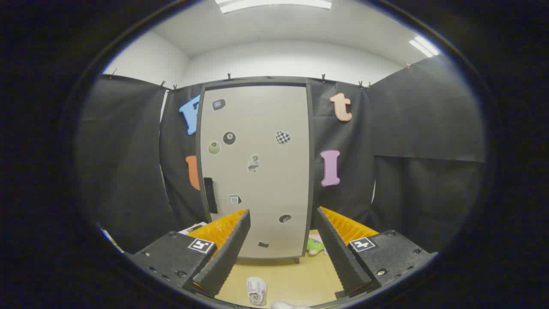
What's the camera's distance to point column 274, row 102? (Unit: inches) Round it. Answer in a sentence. From the viewpoint of this photo, point column 274, row 102 is 16 in away.
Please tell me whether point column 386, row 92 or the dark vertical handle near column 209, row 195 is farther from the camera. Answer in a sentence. In this photo, of point column 386, row 92 and the dark vertical handle near column 209, row 195, the more distant one is point column 386, row 92.
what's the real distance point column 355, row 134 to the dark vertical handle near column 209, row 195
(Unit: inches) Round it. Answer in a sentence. The direct distance between point column 355, row 134 and the dark vertical handle near column 209, row 195 works out to 42 in.
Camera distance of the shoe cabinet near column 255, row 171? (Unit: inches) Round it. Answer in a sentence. From the viewpoint of this photo, the shoe cabinet near column 255, row 171 is 17 in away.
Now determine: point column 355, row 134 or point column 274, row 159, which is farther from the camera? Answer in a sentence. Of point column 355, row 134 and point column 274, row 159, the one sitting further away is point column 355, row 134.
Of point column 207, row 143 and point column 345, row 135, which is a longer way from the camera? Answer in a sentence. Of point column 207, row 143 and point column 345, row 135, the camera is farther from point column 345, row 135.
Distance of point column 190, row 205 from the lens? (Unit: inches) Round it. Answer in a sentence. Point column 190, row 205 lies at roughly 35 in from the camera.
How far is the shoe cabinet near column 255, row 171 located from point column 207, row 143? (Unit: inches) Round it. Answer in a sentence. The distance from the shoe cabinet near column 255, row 171 to point column 207, row 143 is 7 in.
